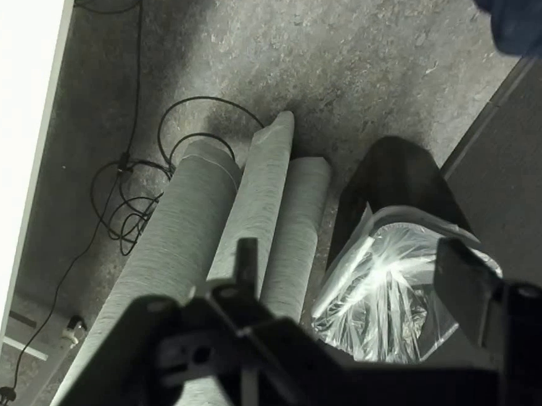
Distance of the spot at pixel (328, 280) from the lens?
The spot at pixel (328, 280) sits about 106.5 centimeters away.
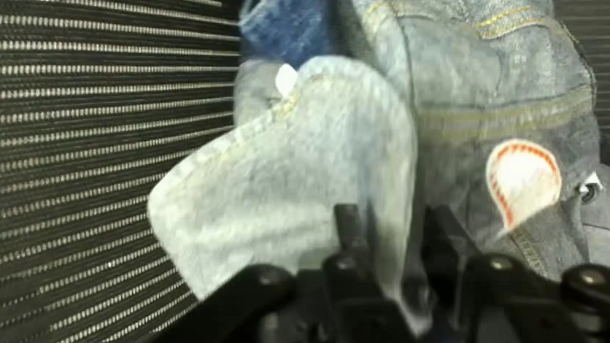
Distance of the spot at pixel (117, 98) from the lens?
The spot at pixel (117, 98) sits about 27.7 centimeters away.
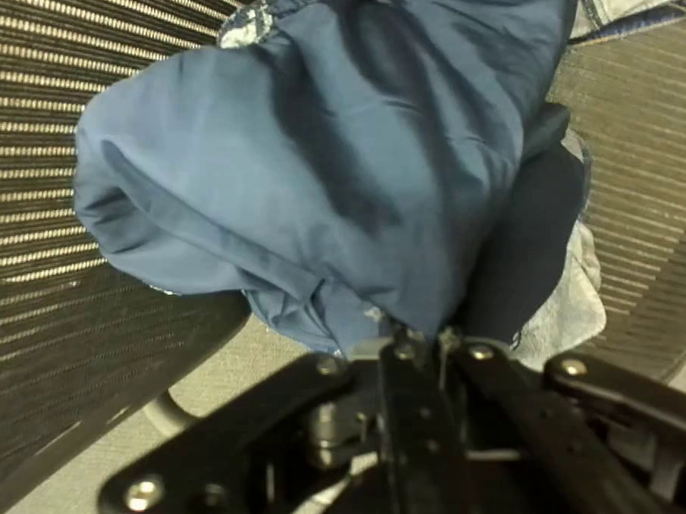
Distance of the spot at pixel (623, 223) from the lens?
The spot at pixel (623, 223) sits about 58.8 centimeters away.
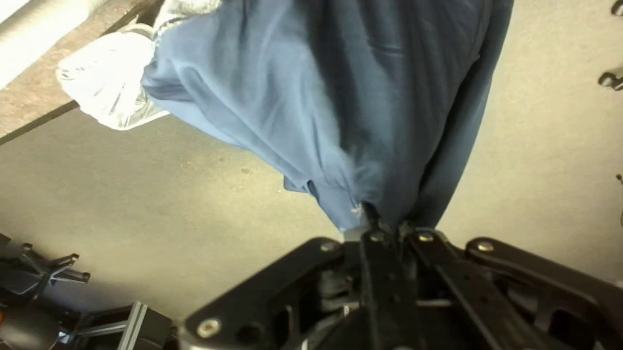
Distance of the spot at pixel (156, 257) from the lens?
The spot at pixel (156, 257) sits about 295.0 centimeters away.
